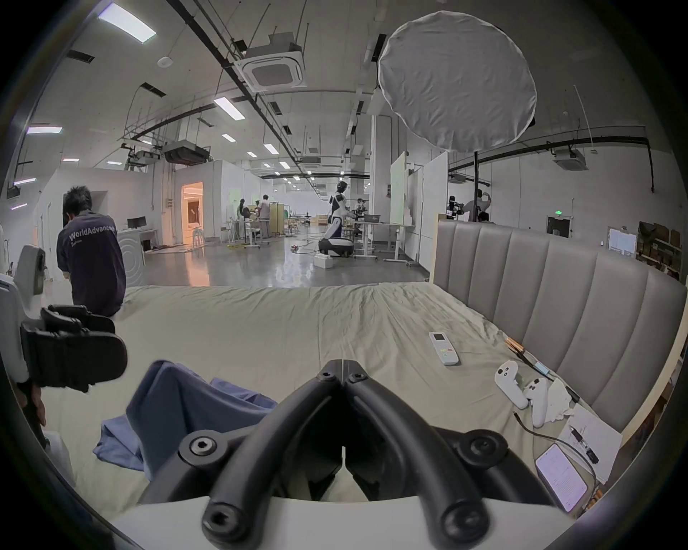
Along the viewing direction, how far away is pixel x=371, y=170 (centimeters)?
544.6 cm
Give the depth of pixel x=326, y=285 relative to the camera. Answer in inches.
99.2 in
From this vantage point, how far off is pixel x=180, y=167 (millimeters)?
5235 mm
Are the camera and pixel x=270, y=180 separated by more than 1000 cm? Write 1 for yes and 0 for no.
0
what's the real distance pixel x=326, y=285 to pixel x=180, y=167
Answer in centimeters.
768.6 cm
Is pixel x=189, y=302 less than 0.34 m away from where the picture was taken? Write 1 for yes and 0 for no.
0
